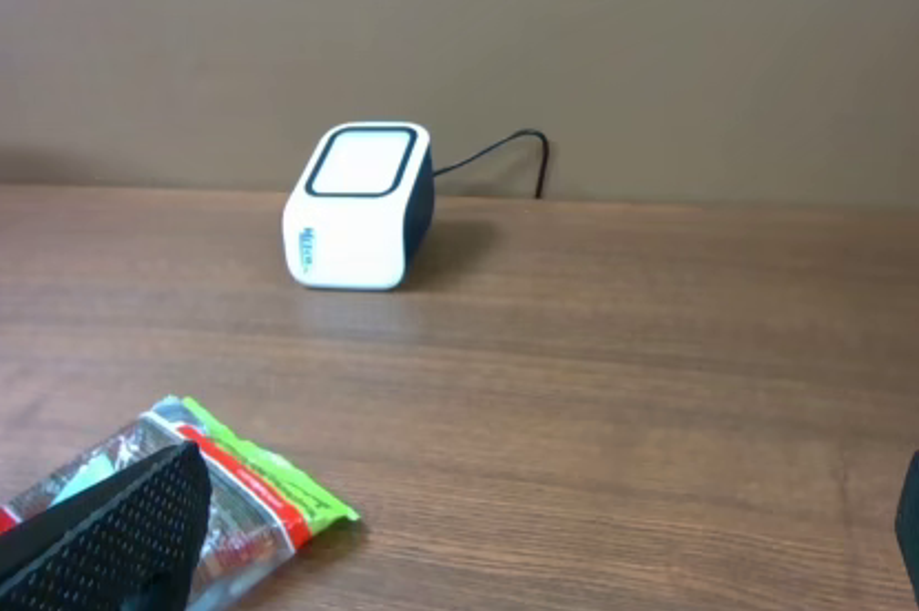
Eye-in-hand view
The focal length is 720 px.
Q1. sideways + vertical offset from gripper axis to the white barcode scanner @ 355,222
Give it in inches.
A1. 5.4 in to the left and 5.3 in down

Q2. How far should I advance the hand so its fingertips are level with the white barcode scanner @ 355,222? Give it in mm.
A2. 374 mm

